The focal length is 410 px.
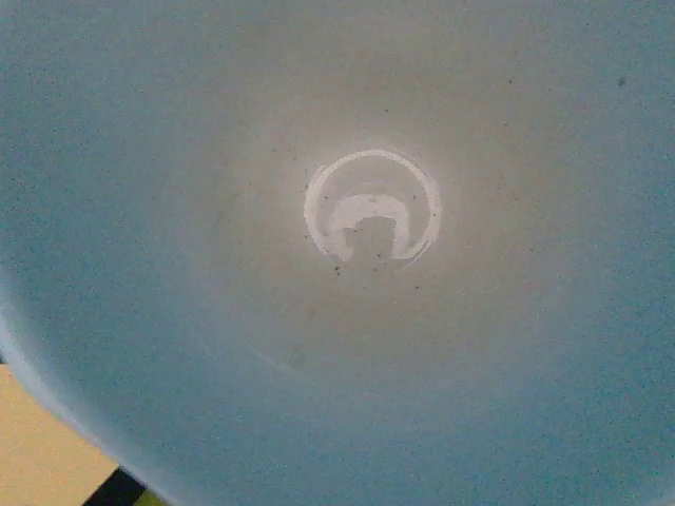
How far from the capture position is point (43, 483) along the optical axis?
6.79 inches

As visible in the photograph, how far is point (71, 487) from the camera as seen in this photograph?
0.562 ft

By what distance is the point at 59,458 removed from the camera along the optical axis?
0.173m

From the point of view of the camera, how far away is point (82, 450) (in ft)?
0.564

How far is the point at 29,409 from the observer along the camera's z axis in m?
0.174
